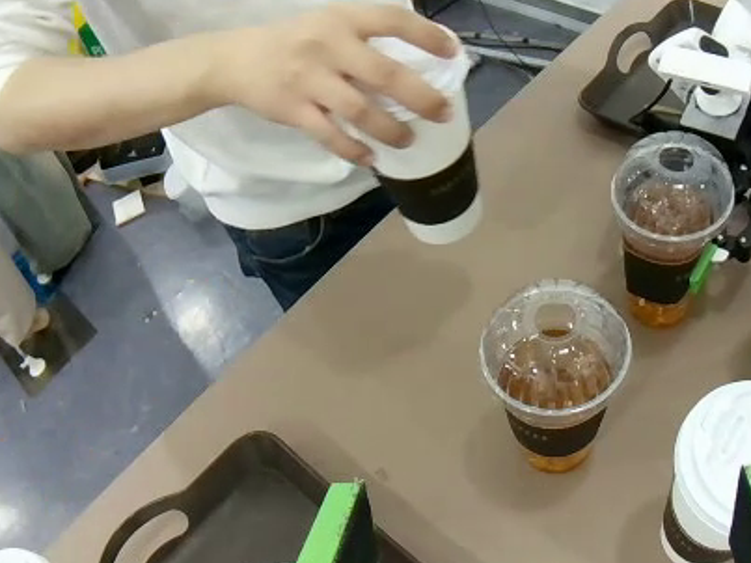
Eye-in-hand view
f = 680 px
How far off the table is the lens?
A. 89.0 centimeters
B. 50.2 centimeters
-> B
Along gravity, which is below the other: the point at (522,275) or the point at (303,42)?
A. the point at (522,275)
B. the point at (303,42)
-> A
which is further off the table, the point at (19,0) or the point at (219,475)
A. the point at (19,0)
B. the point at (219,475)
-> A
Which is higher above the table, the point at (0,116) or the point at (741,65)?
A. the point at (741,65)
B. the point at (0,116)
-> B
